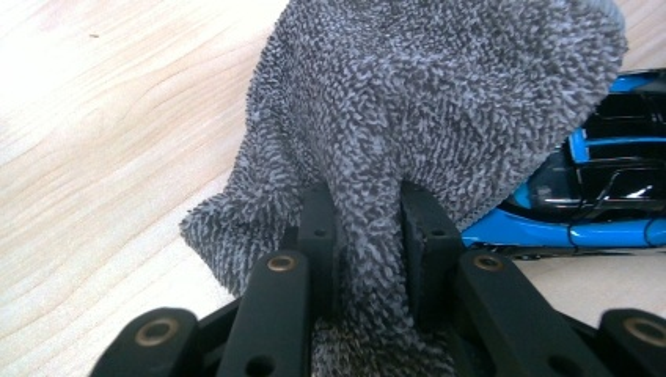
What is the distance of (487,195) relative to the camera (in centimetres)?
9.4

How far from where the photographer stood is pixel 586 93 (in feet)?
0.291

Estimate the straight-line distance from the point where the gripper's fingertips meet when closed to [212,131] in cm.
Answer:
7.9

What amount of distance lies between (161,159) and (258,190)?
7.2cm

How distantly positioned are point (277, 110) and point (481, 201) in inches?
2.79

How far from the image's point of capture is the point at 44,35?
0.165 meters

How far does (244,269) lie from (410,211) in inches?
1.87

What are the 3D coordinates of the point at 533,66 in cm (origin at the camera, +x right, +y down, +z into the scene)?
(5.6, -3.4, 9.4)

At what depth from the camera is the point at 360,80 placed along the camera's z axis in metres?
0.093

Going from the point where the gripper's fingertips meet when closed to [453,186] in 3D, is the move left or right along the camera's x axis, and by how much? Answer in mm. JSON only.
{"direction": "right", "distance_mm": 23}

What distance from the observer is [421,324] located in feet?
0.248

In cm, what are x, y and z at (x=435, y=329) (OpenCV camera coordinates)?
(2.3, 3.1, 7.6)

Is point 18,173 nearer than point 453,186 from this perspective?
No

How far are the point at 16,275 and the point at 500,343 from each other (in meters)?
0.175

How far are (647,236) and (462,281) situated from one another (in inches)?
3.39

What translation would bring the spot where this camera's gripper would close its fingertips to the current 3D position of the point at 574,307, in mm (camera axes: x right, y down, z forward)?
(79, 36, 11)

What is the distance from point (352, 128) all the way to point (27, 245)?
146 mm

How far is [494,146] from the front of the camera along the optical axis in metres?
0.090

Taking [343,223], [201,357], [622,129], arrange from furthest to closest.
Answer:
[622,129] > [343,223] > [201,357]

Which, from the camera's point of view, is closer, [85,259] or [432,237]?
[432,237]

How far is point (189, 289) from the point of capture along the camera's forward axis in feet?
0.436

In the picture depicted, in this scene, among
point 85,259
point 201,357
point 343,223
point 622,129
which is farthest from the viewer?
point 85,259

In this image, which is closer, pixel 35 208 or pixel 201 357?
pixel 201 357

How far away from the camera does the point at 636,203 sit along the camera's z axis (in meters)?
0.104

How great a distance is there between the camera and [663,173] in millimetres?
102

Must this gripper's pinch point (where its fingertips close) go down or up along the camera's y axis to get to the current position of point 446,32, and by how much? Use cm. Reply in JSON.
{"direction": "up", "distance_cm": 5.6}

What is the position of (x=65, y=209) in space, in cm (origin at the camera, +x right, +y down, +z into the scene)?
(-11.3, 0.9, 14.3)
